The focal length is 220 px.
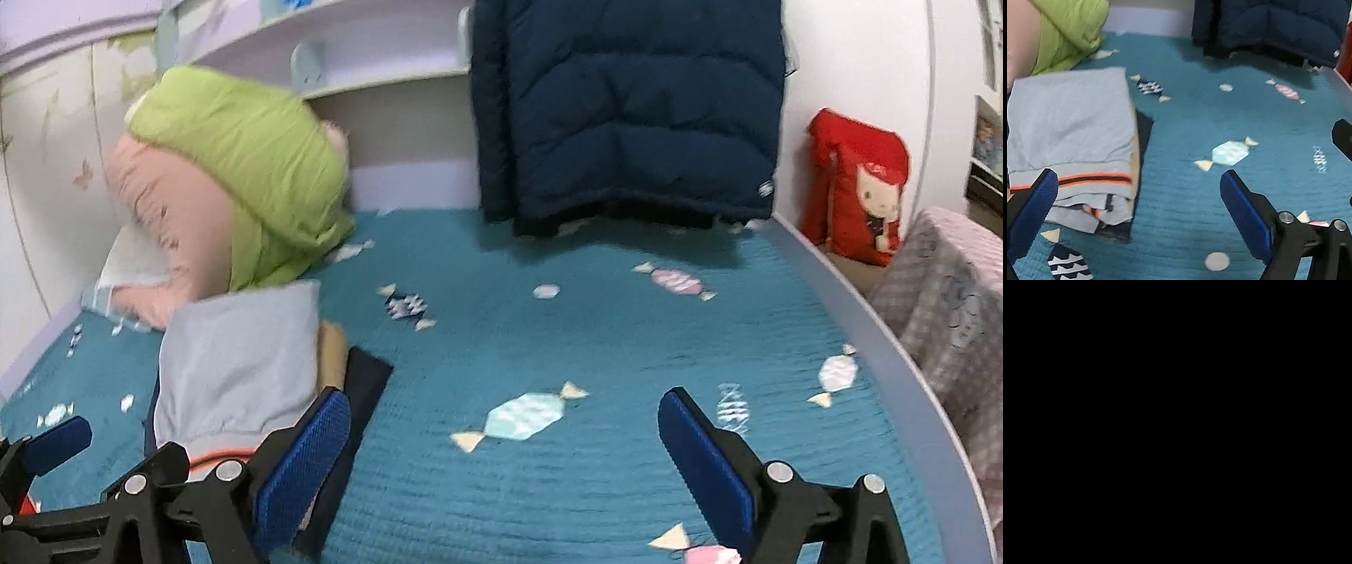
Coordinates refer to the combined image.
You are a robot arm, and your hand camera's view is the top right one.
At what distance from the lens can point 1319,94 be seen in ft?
2.444

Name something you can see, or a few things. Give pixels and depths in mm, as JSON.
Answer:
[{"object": "bed", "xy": [1192, 238], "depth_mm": 360}, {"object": "folded grey garment", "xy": [1071, 128], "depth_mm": 326}]

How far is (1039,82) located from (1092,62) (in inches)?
17.45

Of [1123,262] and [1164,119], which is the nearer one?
[1123,262]

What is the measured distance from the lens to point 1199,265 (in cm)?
32.8

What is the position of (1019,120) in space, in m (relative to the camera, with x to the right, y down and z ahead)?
(-0.278, -0.027, 0.306)

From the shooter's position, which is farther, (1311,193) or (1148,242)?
(1311,193)

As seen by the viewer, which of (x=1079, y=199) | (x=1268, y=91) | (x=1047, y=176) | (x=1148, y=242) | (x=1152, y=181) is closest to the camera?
(x=1047, y=176)

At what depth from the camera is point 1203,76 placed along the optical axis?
2.445ft

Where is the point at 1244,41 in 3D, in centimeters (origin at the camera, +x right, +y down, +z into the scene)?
(22.4, -31.0, 64.2)

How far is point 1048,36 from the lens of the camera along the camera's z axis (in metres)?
0.522

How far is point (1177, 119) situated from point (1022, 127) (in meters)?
0.373

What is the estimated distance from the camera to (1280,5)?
1.847ft

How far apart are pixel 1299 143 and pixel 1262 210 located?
0.560 meters

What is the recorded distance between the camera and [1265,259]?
0.246 feet

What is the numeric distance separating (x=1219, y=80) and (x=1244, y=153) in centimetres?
32.7

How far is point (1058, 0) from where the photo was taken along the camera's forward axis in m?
0.489

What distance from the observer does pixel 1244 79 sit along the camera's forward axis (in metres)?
0.762
